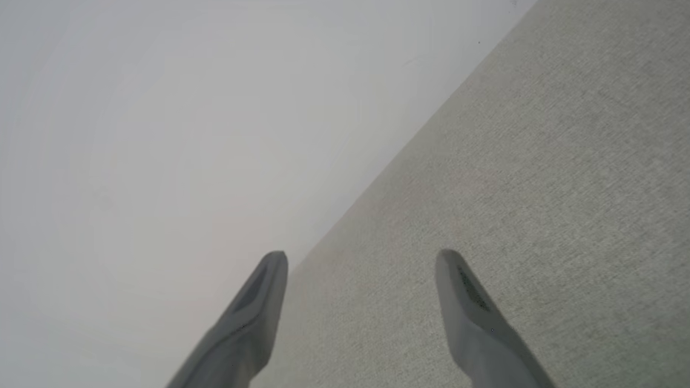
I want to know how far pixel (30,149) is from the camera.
63.9 centimetres
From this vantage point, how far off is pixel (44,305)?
84.3 centimetres
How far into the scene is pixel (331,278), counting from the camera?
40.3 centimetres
